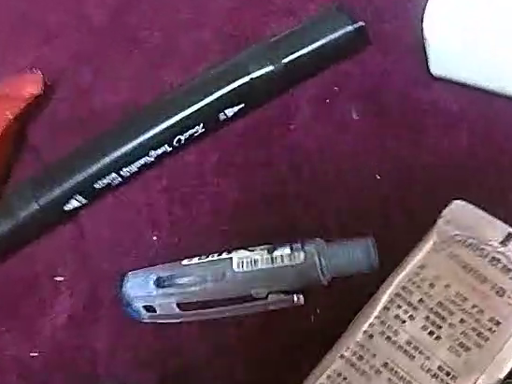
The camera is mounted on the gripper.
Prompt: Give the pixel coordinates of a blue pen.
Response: (247, 278)

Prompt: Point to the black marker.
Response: (163, 152)

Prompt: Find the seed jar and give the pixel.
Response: not in view

